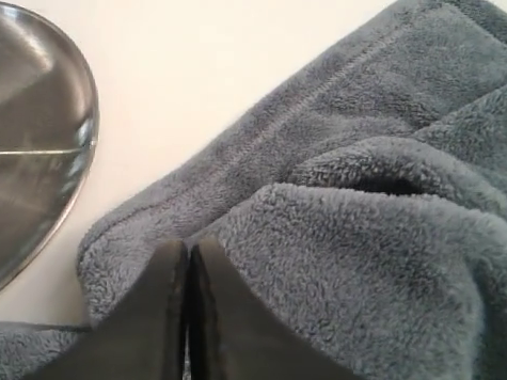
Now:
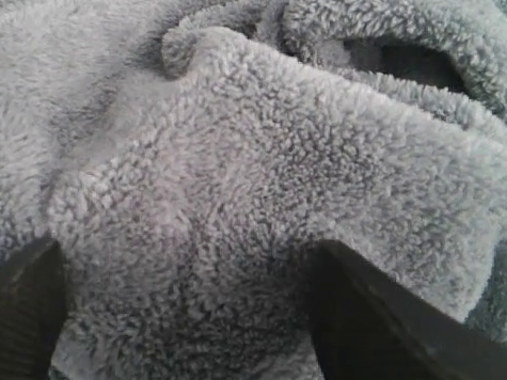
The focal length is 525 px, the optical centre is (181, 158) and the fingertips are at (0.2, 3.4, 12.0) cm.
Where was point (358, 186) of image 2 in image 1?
[361, 248]
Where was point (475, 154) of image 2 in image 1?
[424, 210]
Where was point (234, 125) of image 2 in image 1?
[273, 226]
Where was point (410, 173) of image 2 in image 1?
[386, 232]
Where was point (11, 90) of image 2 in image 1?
[128, 264]
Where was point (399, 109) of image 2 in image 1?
[371, 195]
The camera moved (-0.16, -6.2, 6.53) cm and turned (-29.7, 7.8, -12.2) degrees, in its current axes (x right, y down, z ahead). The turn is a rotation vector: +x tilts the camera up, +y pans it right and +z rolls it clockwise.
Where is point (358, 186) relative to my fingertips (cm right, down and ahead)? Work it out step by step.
In image 1: (361, 248)
Lens distortion: small
Corrected for the turn = (361, 248) rotated by (29.7, -7.8, 12.2) degrees = (294, 0)
Parallax in y = 0 − 186 = -186 px
Pixels from centre = 0 − 158 = -158 px
Depth = (focal length × move down − pixels from centre × move ahead) ÷ parallax = (525 × (-6.2) − (-158) × 6.53) ÷ (-186) = (-3255 − (-1031.74)) ÷ (-186) = -2223.26 ÷ (-186) = 12.0 cm
Right of the camera = (x − centre x) × depth ÷ focal length = (358 − 181) × 12.0 ÷ 525 = 4.0 cm
Down from the camera = (y − centre y) × depth ÷ focal length = (186 − 158) × 12.0 ÷ 525 = 0.6 cm
From the fingertips = (right, down, depth) − fingertips = (4.0, 0.6, 12.0) − (0.2, 3.4, 12.0) = (3.8, -2.8, 0.0) cm
Is that point where the fingertips would close? no
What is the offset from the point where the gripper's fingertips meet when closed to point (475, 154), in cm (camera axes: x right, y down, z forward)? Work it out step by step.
In image 1: (424, 210)
Lens distortion: small
Corrected for the turn = (424, 210) rotated by (29.7, -7.8, 12.2) degrees = (366, -24)
Parallax in y = -24 − 154 = -178 px
Pixels from centre = -24 − 158 = -182 px
Depth = (focal length × move down − pixels from centre × move ahead) ÷ parallax = (525 × (-6.2) − (-182) × 6.53) ÷ (-178) = (-3255 − (-1188.46)) ÷ (-178) = -2066.54 ÷ (-178) = 11.6 cm
Right of the camera = (x − centre x) × depth ÷ focal length = (475 − 181) × 11.6 ÷ 525 = 6.5 cm
Down from the camera = (y − centre y) × depth ÷ focal length = (154 − 158) × 11.6 ÷ 525 = -0.1 cm
From the fingertips = (right, down, depth) − fingertips = (6.5, -0.1, 11.6) − (0.2, 3.4, 12.0) = (6.3, -3.5, -0.4) cm
Is that point where the fingertips would close? no
